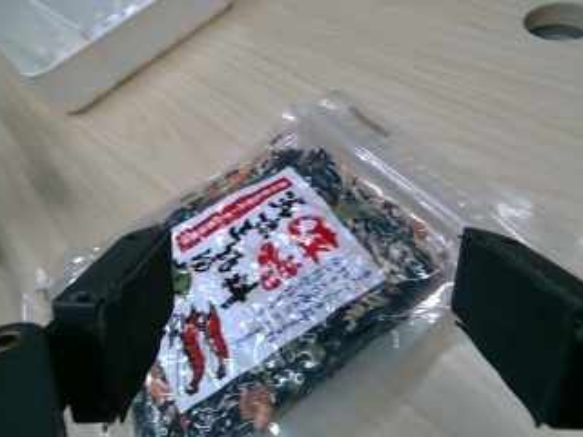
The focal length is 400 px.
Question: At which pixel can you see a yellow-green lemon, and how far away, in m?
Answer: I can't tell, because I don't see any yellow-green lemon.

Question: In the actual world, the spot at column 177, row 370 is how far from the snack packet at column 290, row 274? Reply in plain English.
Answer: I'd say 0.074 m.

